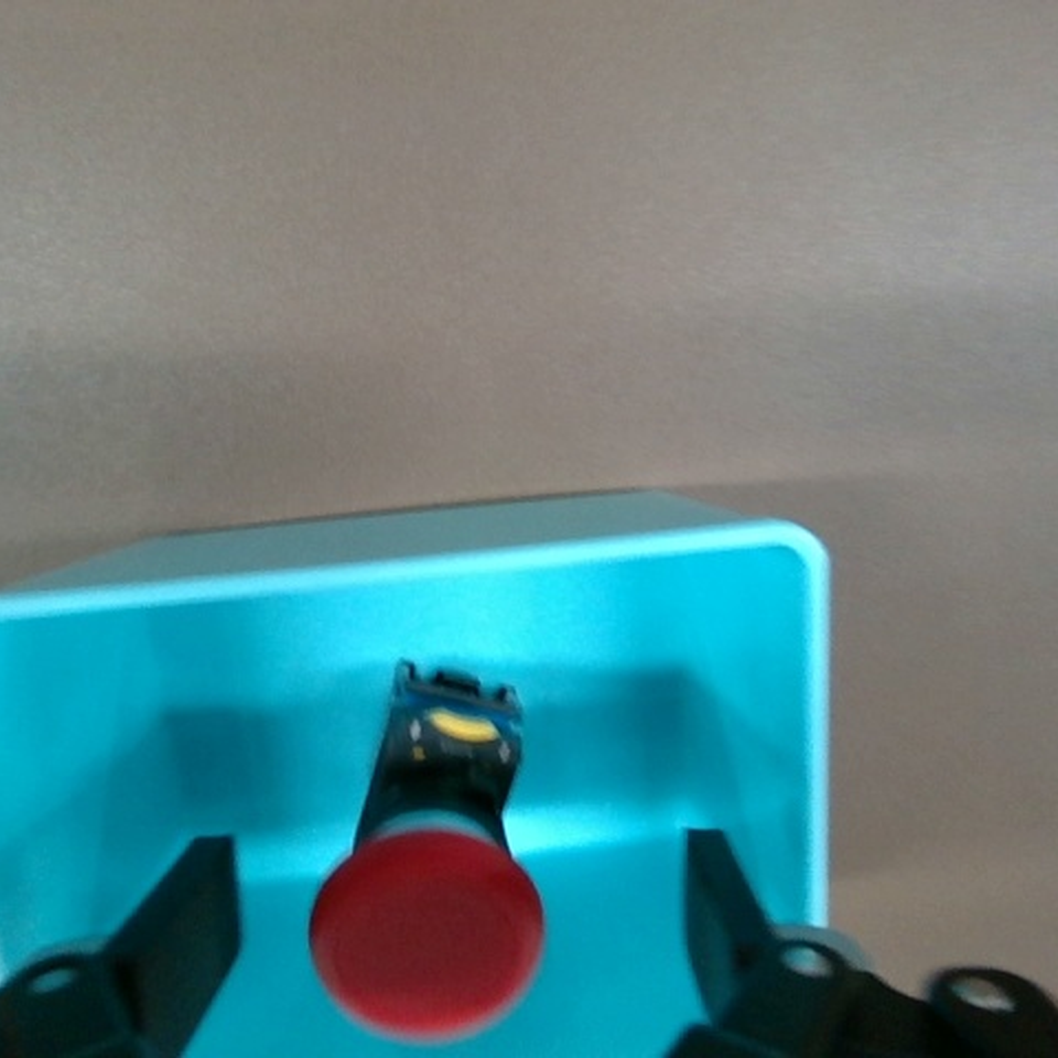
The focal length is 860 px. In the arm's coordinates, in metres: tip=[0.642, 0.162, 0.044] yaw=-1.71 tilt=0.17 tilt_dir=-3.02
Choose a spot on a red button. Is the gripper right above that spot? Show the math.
Red button: pixel (426, 924)
Spot straight below the gripper: (464, 861)
Error right in the image ≈ -0.005 m
Error up in the image ≈ 0.010 m (measured parallel to the ground, though from here the point appears below the landing spot)
Image right, in the arm's axes = (cos(yaw), sin(yaw)) = (cos(-1.71), sin(-1.71)) = (-0.139, -0.990)
Image up, in the arm's axes = (-sin(yaw), cos(yaw)) = (0.990, -0.139)
Move = error right × image right + error up × image up = -0.005 × (-0.139, -0.990) + 0.010 × (0.990, -0.139) = (0.011, 0.004) m
Goal = tip + move = (0.642, 0.162) + (0.011, 0.004) = (0.653, 0.166) m
Length of the move = √(0.011² + 0.004²) = 0.012 m
Lined up (within 0.02 m)? 0.012 < 0.02, so yes
